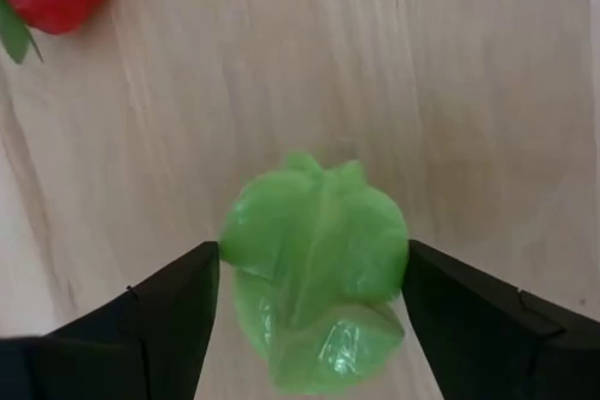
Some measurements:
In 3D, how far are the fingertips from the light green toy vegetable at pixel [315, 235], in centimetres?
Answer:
My estimate: 1.3 centimetres.
